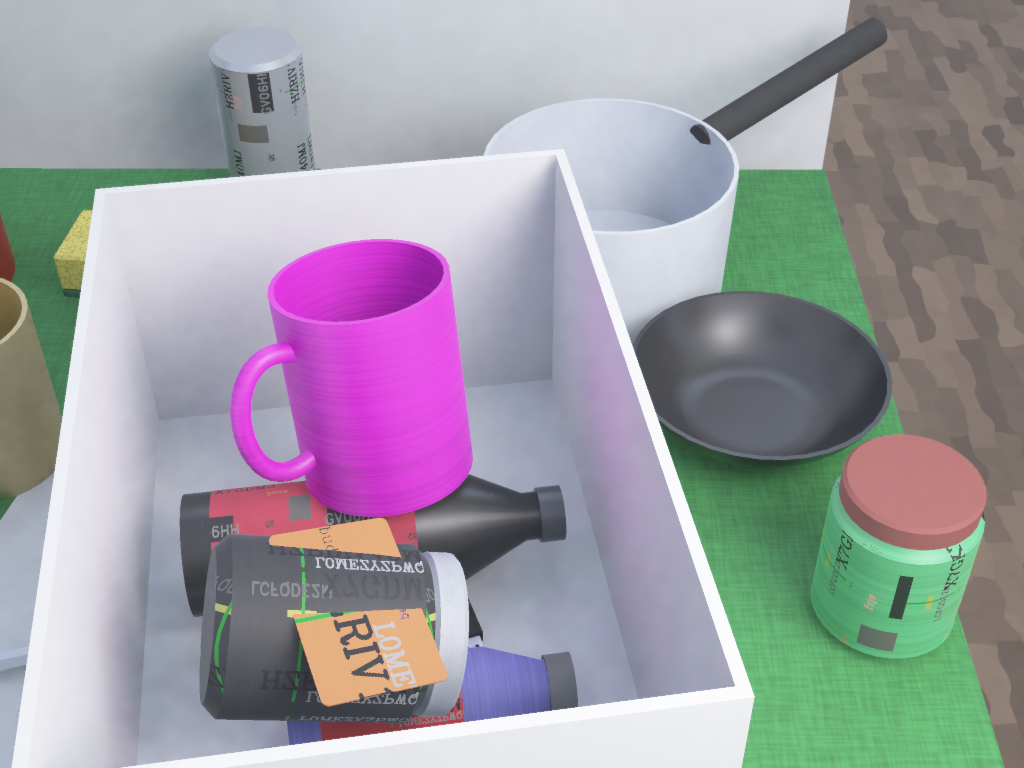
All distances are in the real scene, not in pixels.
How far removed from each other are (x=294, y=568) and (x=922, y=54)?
8.916 ft

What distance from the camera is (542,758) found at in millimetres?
491

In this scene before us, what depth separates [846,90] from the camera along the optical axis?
112.34 inches

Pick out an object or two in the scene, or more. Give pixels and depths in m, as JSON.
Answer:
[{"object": "bowl", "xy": [762, 378], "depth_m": 0.873}, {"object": "mug", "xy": [365, 378], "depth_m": 0.638}]

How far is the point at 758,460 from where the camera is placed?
0.768 metres

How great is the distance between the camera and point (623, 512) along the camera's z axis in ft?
2.210

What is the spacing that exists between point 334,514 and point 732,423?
274mm

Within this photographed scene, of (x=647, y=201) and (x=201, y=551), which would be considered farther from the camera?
(x=647, y=201)

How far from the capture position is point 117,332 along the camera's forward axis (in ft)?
2.399

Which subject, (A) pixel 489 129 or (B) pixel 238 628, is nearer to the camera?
(B) pixel 238 628

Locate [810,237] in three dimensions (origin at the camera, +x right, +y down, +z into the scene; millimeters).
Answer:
(220, -108, 999)

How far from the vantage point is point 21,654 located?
70.2 cm

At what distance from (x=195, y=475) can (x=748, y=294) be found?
1.209ft

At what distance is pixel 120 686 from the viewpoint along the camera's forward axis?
63.9 cm

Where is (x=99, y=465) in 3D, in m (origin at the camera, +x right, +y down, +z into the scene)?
(-0.196, 0.039, 0.645)

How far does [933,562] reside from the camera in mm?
654

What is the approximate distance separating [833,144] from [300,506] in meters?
2.195

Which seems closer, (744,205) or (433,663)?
(433,663)
